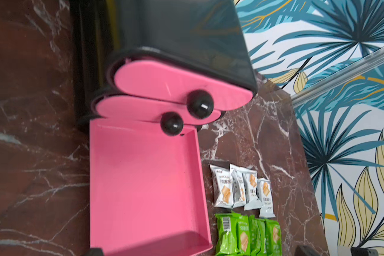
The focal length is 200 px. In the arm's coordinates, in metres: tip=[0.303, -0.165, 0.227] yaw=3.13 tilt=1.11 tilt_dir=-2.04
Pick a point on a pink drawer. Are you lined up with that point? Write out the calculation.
Pink drawer: at (142, 192)
Spot straight below the gripper: (80, 250)
Error right in the image ~ 0.063 m
Error up in the image ~ 0.073 m
Image right, in the arm's axes = (cos(yaw), sin(yaw)) = (cos(3.13), sin(3.13)) = (-1.000, 0.012)
Image up, in the arm's axes = (-sin(yaw), cos(yaw)) = (-0.012, -1.000)
Move = error right * image right + error up * image up = 0.063 * (-1.000, 0.012) + 0.073 * (-0.012, -1.000) = (-0.064, -0.072) m
Goal = tip + move = (0.303, -0.165) + (-0.064, -0.072) = (0.239, -0.237) m
Distance to move = sqrt((-0.064)**2 + (-0.072)**2) = 0.096 m
Lined up (within 0.02 m)? 0.096 >= 0.02, so no
